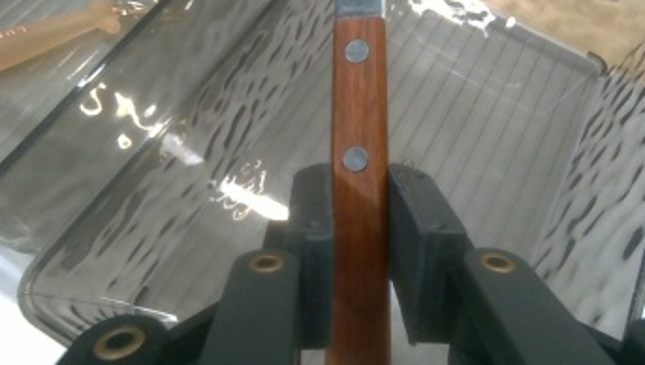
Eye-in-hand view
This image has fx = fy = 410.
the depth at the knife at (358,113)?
Maybe 3.4 inches.
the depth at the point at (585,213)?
Maybe 6.8 inches.
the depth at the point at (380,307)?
Maybe 3.3 inches.
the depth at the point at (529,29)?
Maybe 9.7 inches.
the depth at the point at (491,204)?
Maybe 8.2 inches.
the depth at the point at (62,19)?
Maybe 8.6 inches.
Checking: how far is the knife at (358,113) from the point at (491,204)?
That's roughly 5.8 inches.
